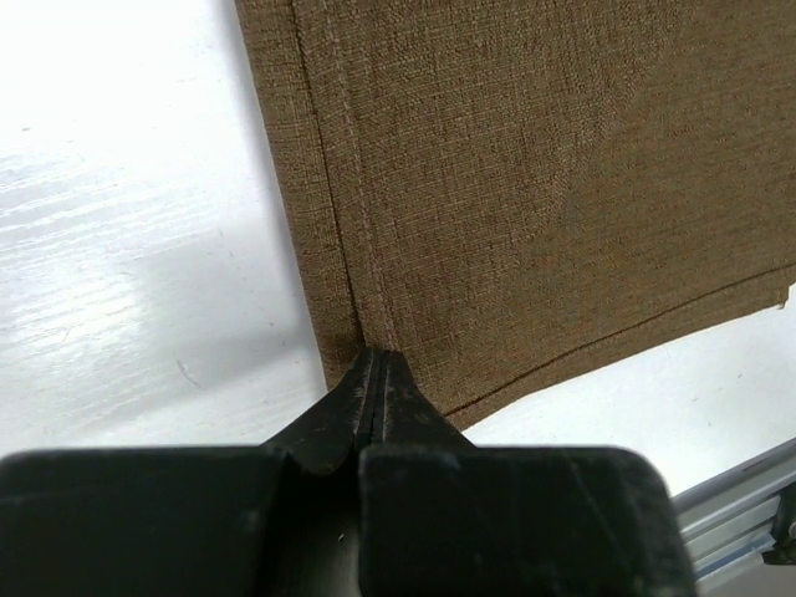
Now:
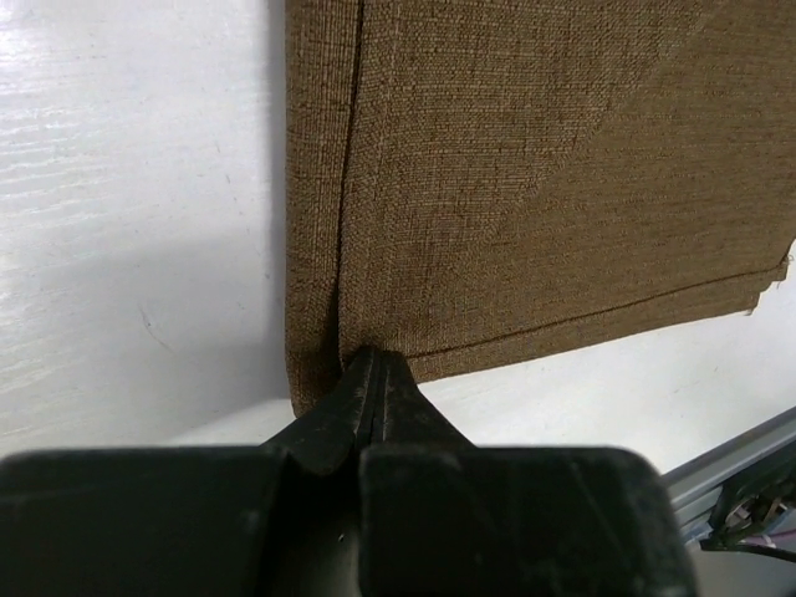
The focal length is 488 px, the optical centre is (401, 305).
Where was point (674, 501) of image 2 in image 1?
[717, 511]
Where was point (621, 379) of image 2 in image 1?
[629, 392]
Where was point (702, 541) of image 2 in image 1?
[764, 553]
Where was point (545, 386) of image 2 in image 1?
[547, 401]
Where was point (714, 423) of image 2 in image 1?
[750, 430]
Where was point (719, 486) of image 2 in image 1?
[776, 496]
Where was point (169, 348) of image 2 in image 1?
[201, 385]
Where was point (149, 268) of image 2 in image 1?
[180, 324]
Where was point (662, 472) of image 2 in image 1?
[697, 481]
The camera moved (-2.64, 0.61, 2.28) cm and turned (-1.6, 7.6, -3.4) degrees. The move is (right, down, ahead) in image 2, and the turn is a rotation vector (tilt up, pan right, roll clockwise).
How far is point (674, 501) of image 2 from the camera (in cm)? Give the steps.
Match in image 1: (717, 511)
Lens distortion: small
Corrected for the turn = (717, 511) rotated by (1.6, -7.6, 3.4) degrees = (618, 496)
Disparity in x = 618 − 674 = -56 px
Pixels from centre = 618 − 401 = 217 px
Depth = (focal length × move right − pixels from centre × move ahead) ÷ disparity = (488 × (-2.64) − 217 × 2.28) ÷ (-56) = (-1288.32 − 494.76) ÷ (-56) = -1783.08 ÷ (-56) = 31.8 cm
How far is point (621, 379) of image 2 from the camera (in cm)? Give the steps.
Match in image 1: (629, 392)
Lens distortion: small
Corrected for the turn = (629, 392) rotated by (1.6, -7.6, 3.4) degrees = (549, 385)
Disparity in x = 549 − 621 = -72 px
Pixels from centre = 549 − 401 = 148 px
Depth = (focal length × move right − pixels from centre × move ahead) ÷ disparity = (488 × (-2.64) − 148 × 2.28) ÷ (-72) = (-1288.32 − 337.44) ÷ (-72) = -1625.76 ÷ (-72) = 22.6 cm
